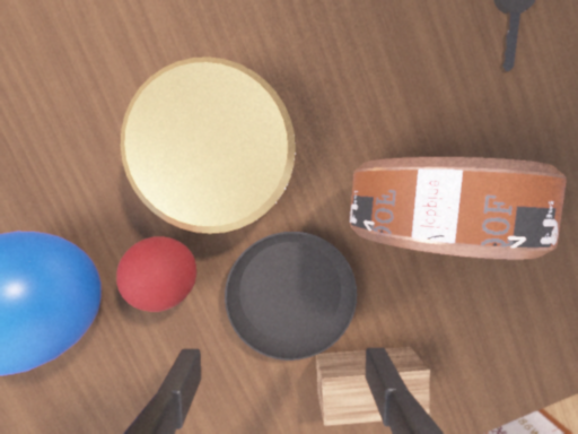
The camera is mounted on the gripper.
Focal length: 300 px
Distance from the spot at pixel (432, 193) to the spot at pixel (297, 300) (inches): 4.3 inches
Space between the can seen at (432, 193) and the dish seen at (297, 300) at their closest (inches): 0.7 inches
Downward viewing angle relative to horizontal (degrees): 84°
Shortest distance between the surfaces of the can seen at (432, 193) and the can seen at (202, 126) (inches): 1.2 inches
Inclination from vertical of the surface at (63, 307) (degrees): 27°
